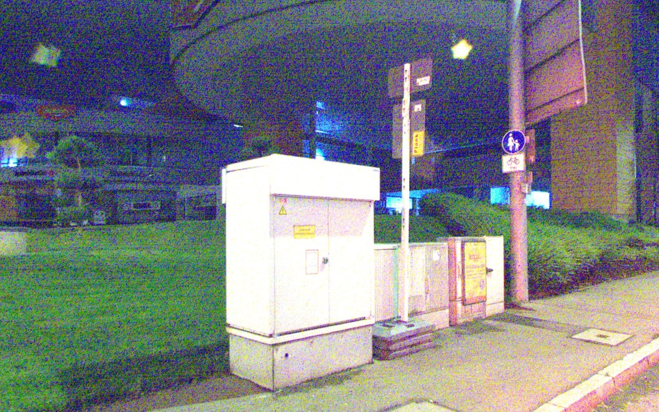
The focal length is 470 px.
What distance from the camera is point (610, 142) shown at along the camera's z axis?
2433cm

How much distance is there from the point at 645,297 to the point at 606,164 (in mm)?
18098

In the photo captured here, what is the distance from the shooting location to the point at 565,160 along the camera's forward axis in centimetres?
2597

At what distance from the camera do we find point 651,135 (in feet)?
116

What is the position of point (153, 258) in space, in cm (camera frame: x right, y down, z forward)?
(-305, 88, 810)

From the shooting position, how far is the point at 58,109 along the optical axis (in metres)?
47.3

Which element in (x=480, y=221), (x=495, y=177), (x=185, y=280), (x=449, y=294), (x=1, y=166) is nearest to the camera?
(x=449, y=294)

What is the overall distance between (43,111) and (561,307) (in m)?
52.6

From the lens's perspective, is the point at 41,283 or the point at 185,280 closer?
the point at 41,283

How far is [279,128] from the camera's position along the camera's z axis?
4536 centimetres

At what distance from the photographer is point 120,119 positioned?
159ft

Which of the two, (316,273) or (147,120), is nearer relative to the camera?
(316,273)

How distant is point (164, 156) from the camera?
60572 mm

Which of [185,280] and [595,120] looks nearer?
[185,280]

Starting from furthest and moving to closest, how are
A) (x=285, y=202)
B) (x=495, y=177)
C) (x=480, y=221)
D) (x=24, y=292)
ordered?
(x=495, y=177) → (x=480, y=221) → (x=24, y=292) → (x=285, y=202)

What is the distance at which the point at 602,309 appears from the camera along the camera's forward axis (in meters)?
7.47

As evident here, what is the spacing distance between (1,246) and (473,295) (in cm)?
714

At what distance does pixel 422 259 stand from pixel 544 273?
4.34 m

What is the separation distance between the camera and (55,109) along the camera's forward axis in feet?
155

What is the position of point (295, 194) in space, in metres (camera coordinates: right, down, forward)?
(-0.29, -0.09, 4.07)

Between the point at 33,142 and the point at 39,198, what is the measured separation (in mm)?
7517

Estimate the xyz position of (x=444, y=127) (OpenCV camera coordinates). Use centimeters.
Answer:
(1170, -770, 4837)

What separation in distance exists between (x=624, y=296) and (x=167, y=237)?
9.59 metres
